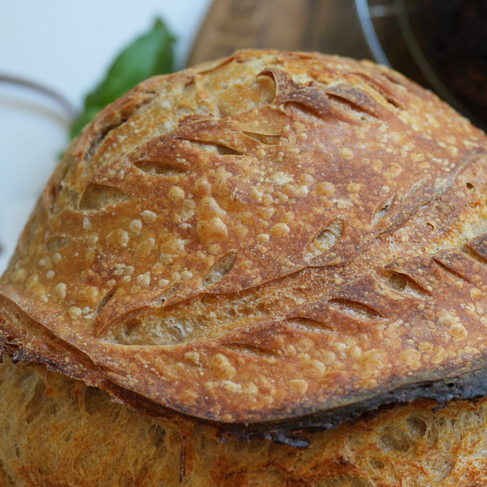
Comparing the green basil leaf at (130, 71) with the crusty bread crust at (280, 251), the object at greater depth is the green basil leaf.
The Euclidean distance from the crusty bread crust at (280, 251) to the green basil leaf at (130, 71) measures 18.2 centimeters.
